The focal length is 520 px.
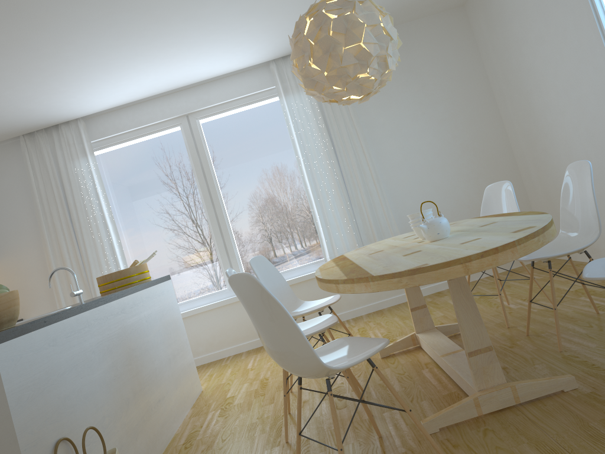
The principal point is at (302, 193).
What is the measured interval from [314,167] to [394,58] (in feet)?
7.73

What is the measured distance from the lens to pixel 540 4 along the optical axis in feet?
13.2

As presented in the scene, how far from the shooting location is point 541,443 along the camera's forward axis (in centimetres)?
188

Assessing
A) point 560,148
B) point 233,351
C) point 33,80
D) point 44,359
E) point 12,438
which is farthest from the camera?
point 233,351

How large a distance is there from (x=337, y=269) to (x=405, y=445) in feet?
2.97

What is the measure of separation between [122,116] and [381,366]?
11.8 ft

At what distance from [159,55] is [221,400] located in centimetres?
275

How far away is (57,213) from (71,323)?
3.16 meters

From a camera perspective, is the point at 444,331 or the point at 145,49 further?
the point at 145,49

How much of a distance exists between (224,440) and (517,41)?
3.91 m

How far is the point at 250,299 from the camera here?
6.35 feet

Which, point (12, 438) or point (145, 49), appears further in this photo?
point (145, 49)

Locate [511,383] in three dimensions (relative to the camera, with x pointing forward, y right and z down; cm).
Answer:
(224, 90, 81)

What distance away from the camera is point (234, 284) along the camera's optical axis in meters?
2.01

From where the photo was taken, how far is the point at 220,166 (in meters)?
5.39

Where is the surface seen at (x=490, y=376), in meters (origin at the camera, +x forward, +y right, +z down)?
(2.26, 0.82, 0.79)

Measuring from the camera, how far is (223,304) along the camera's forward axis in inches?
203

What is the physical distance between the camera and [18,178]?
5295 millimetres

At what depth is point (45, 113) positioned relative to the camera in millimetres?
4833

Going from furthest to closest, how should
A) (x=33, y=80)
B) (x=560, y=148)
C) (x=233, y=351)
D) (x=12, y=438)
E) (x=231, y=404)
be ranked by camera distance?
(x=233, y=351)
(x=560, y=148)
(x=33, y=80)
(x=231, y=404)
(x=12, y=438)

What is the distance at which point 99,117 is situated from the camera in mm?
5333

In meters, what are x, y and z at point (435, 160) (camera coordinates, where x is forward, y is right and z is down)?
(5.29, 1.34, -0.34)

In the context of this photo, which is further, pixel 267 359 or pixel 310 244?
pixel 310 244
